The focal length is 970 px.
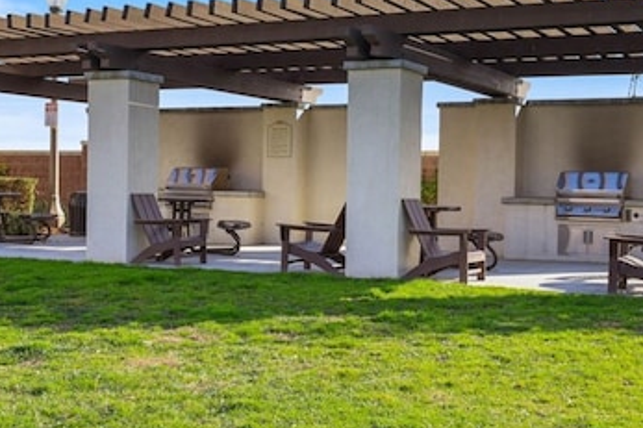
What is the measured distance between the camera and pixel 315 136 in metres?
16.2

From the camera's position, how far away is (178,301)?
28.5 feet

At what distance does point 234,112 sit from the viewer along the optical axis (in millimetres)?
16984

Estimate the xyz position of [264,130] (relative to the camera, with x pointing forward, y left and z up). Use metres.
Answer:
(16.34, 0.97, 1.41)

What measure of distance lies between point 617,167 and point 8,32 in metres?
8.53

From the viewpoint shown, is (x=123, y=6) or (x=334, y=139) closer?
(x=123, y=6)

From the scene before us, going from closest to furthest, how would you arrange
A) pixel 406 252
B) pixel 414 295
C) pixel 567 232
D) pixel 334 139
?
1. pixel 414 295
2. pixel 406 252
3. pixel 567 232
4. pixel 334 139

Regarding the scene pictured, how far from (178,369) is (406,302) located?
3.23 meters

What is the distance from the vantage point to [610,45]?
11.4m

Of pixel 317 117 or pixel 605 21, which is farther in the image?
pixel 317 117

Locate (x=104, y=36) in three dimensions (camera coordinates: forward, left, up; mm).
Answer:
(12051, 2691, 2213)

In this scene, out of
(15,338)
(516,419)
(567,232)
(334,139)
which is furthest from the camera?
(334,139)

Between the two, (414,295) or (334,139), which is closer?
(414,295)

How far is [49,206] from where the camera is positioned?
64.0ft

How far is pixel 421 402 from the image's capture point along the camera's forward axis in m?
5.14

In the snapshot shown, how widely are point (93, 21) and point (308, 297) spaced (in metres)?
4.61

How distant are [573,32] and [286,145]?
6.22 meters

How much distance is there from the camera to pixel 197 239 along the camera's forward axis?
40.0 feet

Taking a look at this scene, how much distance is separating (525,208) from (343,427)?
967cm

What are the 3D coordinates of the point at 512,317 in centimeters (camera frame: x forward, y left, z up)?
(783, -155, -84)

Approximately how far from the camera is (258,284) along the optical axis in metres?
9.86

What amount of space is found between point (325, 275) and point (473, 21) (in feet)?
10.4

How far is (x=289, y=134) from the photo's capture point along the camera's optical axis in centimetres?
1603
